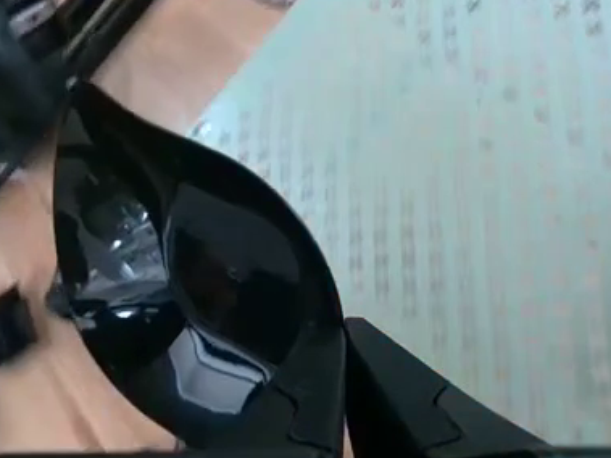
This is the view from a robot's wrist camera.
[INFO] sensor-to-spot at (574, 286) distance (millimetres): 195
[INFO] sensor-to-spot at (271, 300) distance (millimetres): 118
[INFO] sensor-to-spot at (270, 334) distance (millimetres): 118
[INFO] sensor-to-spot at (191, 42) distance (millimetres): 471
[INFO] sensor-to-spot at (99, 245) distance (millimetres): 139
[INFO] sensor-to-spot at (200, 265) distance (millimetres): 126
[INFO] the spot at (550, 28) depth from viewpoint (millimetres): 216
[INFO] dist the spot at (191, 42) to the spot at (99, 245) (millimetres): 376
